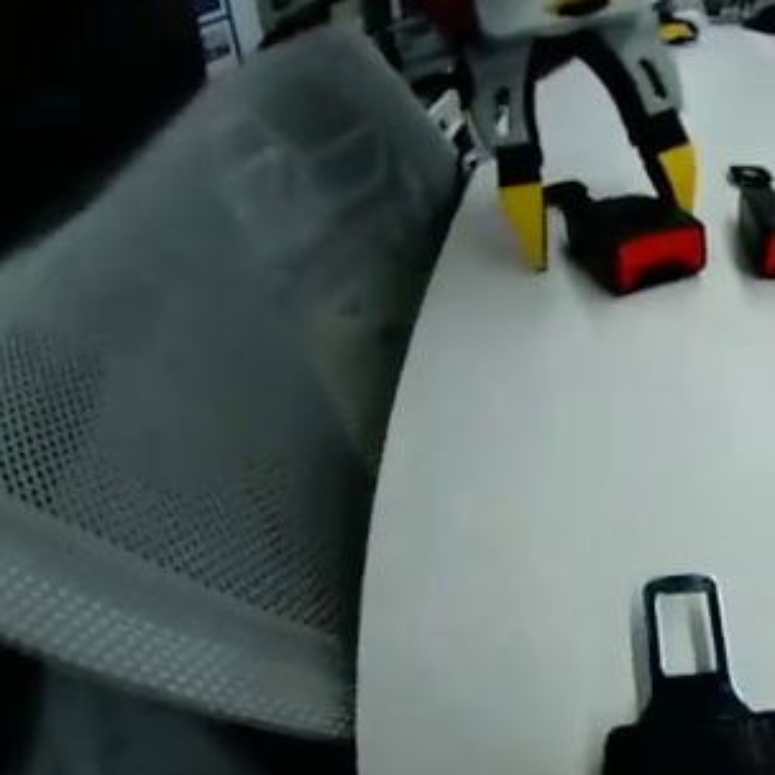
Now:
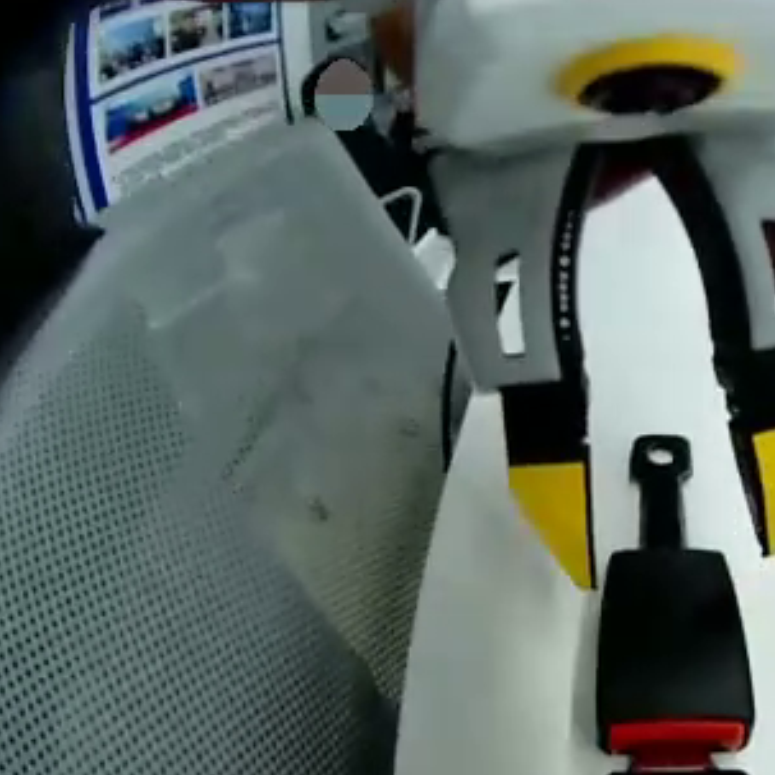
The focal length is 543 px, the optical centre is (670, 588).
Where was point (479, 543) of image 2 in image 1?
[478, 237]
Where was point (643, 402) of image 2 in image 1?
[597, 168]
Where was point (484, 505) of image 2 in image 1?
[481, 222]
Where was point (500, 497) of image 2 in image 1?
[493, 217]
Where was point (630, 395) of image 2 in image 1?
[588, 166]
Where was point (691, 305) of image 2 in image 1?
hidden
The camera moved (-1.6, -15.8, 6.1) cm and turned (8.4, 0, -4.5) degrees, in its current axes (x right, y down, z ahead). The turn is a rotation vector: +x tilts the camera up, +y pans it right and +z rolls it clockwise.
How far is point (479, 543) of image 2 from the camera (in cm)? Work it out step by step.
Match in image 1: (478, 237)
Lens distortion: too large to triangulate
Depth by eye ~ 22.8 cm
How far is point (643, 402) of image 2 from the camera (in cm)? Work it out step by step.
Match in image 1: (597, 168)
Lens distortion: too large to triangulate
Depth by eye ~ 28.4 cm
